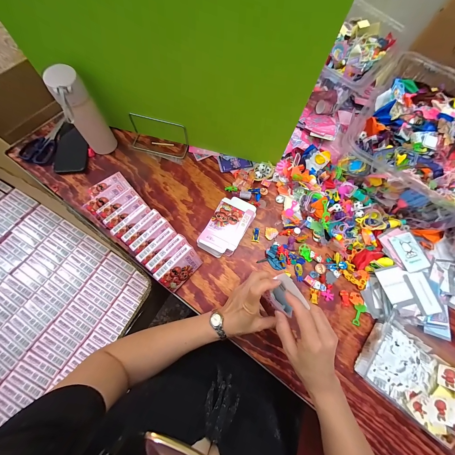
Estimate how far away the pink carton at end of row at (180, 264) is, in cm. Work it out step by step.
Edge pixels: (161, 284), (195, 251)
Actual size across the line of sight ≈ 10.1 cm
Apparent size = √((195 - 161)² + (284 - 251)²) = 47 px
Focal length ≈ 220 px
Depth = focal length · actual size / apparent size = 220 · 10.1 / 47 = 47.3 cm
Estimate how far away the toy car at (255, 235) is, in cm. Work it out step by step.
Edge pixels: (257, 227), (254, 242)
Actual size across the line of sight ≈ 3.7 cm
Apparent size = √((257 - 254)² + (242 - 227)²) = 15 px
Depth = focal length · actual size / apparent size = 220 · 3.7 / 15 = 54.3 cm
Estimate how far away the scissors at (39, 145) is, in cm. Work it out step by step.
Edge pixels: (18, 156), (65, 121)
Actual size across the line of sight ≈ 15.9 cm
Apparent size = √((65 - 18)² + (156 - 121)²) = 59 px
Depth = focal length · actual size / apparent size = 220 · 15.9 / 59 = 59.3 cm
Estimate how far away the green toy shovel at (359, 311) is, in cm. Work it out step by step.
Edge pixels: (360, 303), (358, 326)
Actual size across the line of sight ≈ 5.1 cm
Apparent size = √((360 - 358)² + (326 - 303)²) = 23 px
Depth = focal length · actual size / apparent size = 220 · 5.1 / 23 = 48.8 cm
